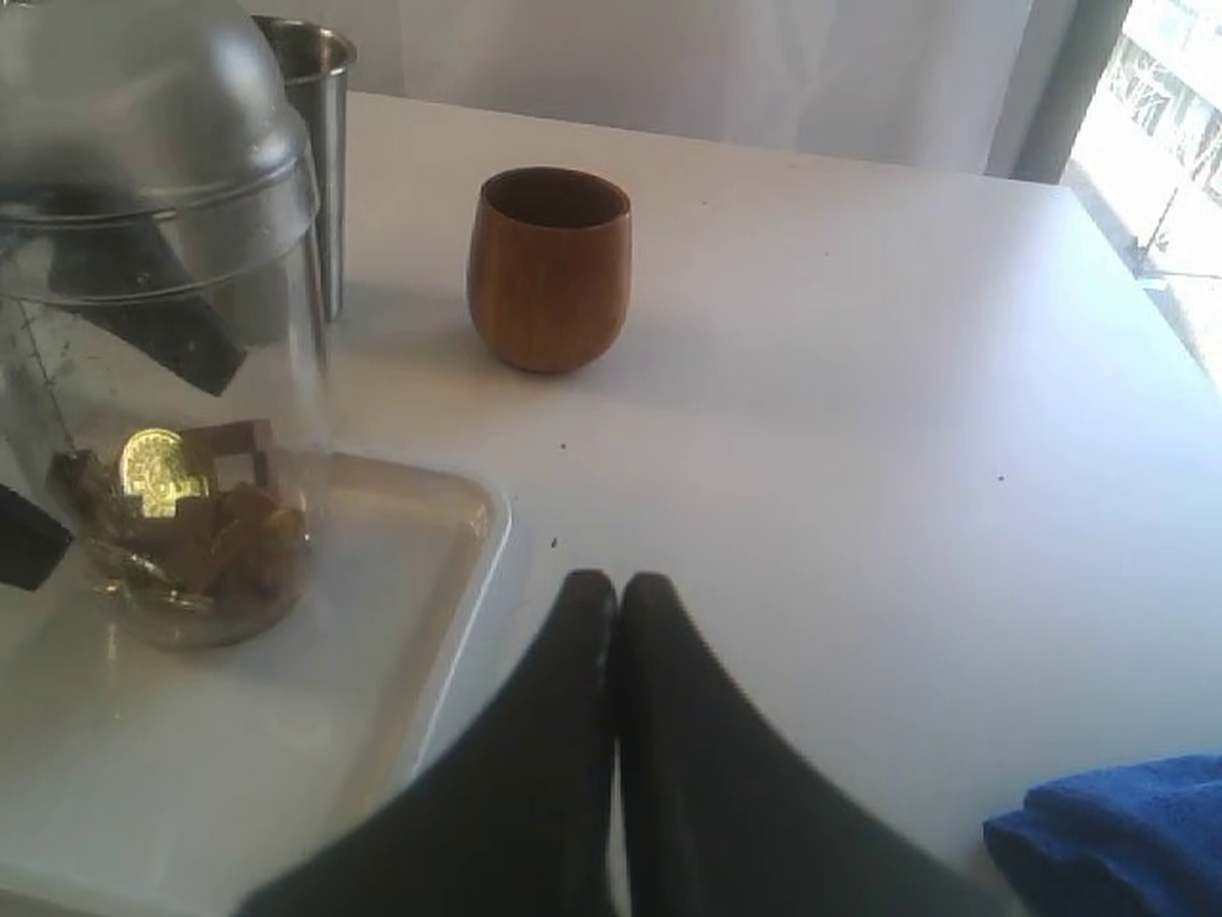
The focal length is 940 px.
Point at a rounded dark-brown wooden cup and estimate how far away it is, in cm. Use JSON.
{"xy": [550, 268], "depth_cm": 39.5}
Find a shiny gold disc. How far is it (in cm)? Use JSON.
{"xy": [159, 469], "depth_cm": 26.3}
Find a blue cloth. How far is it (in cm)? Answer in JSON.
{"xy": [1117, 841], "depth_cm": 24.0}
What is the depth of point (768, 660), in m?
0.314
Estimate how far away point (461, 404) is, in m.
0.419
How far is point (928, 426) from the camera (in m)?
0.434
